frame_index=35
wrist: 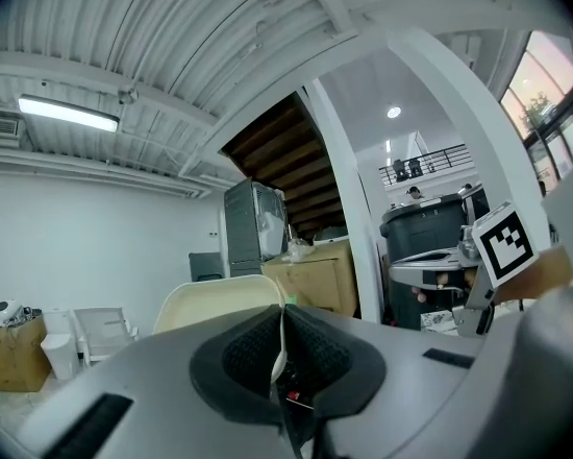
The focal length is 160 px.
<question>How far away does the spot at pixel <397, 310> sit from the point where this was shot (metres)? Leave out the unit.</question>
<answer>0.83</answer>
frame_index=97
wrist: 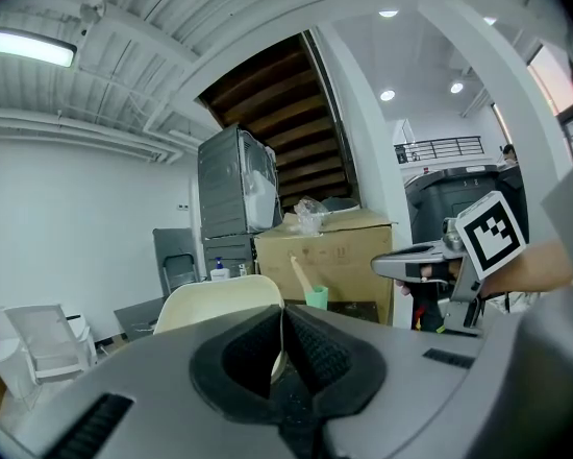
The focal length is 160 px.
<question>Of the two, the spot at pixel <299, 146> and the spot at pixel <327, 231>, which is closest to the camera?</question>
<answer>spot at pixel <327, 231></answer>
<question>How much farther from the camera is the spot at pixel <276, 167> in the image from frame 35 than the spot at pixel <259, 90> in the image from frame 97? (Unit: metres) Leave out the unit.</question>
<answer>0.78</answer>
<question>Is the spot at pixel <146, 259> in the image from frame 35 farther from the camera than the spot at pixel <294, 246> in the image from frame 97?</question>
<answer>yes</answer>
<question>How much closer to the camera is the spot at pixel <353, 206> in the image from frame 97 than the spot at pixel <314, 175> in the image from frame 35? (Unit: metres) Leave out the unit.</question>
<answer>0.78</answer>
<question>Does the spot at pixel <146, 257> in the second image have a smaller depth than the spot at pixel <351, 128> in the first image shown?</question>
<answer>yes</answer>
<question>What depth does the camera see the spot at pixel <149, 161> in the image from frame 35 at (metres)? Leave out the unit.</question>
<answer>1.90</answer>
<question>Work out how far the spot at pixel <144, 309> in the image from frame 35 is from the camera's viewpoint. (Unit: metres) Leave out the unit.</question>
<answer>1.69</answer>
